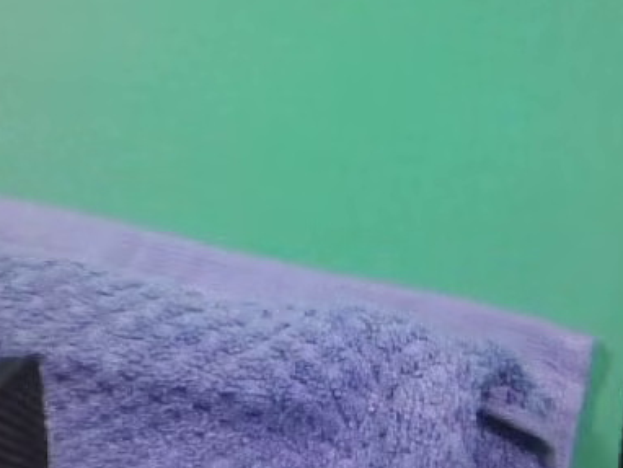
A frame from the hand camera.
The point at column 525, row 419 sits 317 millimeters from the camera.
Comparing the point at column 137, row 28 and the point at column 462, row 410, the smaller distance from the camera belongs to the point at column 462, row 410.
From where the picture was taken, the point at column 411, row 183 is about 348 millimeters away.
By my estimate, the point at column 12, row 194 is 357 millimeters from the camera.
In the real scene, the point at column 400, row 67 and the point at column 411, row 183 are separated by 44 millimeters, point to point.
The z-distance from the camera to the point at column 400, row 67 is 360 millimeters.
The camera's distance to the point at column 413, row 82 comes out to 358 millimeters.
